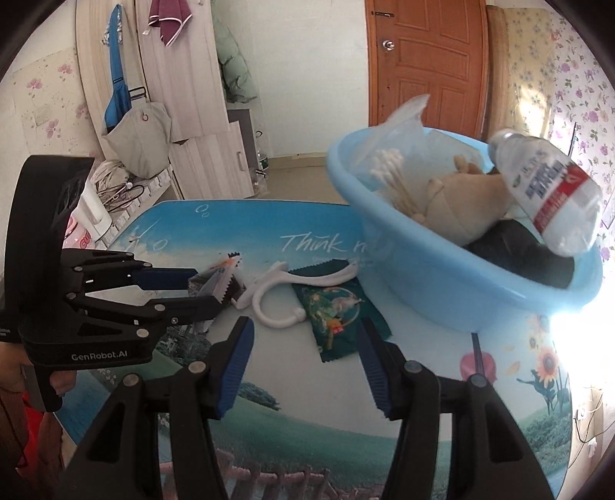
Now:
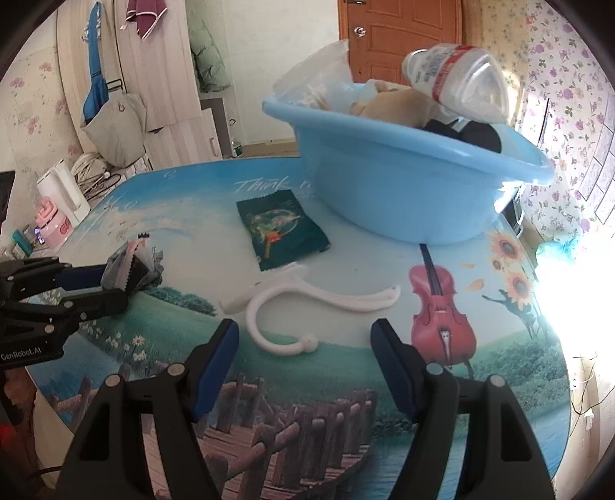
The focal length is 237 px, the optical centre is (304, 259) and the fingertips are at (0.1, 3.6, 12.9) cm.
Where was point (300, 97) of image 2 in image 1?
[373, 165]
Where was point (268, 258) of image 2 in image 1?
[330, 349]
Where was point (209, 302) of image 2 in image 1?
[270, 395]
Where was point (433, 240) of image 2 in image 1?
[484, 329]
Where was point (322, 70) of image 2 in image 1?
[395, 127]
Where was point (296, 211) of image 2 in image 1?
[356, 292]
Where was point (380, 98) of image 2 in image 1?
[462, 183]
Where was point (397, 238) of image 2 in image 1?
[452, 327]
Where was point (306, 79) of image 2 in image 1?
[379, 140]
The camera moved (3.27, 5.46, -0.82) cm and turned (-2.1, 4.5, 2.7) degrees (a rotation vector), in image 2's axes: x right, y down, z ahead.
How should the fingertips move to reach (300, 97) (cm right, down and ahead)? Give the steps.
Match in image 1: (373, 165)
Lens distortion: too large to triangulate
Depth by eye ~ 14.6 cm
Right of the camera ~ -0.3 cm
Down from the camera ~ -12.1 cm
Offset = (right, down, depth) - fingertips = (-0.3, -12.1, 14.6) - (0.1, 3.6, 12.9) = (-0.4, -15.7, 1.7) cm
Would the fingertips close on that exact spot? no
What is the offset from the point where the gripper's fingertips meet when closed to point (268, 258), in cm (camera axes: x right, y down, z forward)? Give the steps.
Match in image 1: (330, 349)
Lens distortion: small
Corrected for the turn = (330, 349) rotated by (2.1, -4.5, -2.7) degrees = (315, 338)
Shift in y = 338 - 258 = 80 px
Pixels from centre = 338 - 259 = 79 px
Depth = (focal length * move down - pixels from centre * move ahead) / shift = (237 * 5.46 - 79 * (-0.82)) / 80 = (1294.02 - (-64.78)) / 80 = 1358.8 / 80 = 17.0 cm
Right of the camera = (x - centre x) * depth / focal length = (268 - 304) * 17.0 / 237 = -2.6 cm
Down from the camera = (y - centre y) * depth / focal length = (258 - 259) * 17.0 / 237 = -0.1 cm
Offset = (right, down, depth) - fingertips = (-2.6, -0.1, 17.0) - (0.1, 3.6, 12.9) = (-2.7, -3.7, 4.1) cm
Would the fingertips close on that exact spot? no
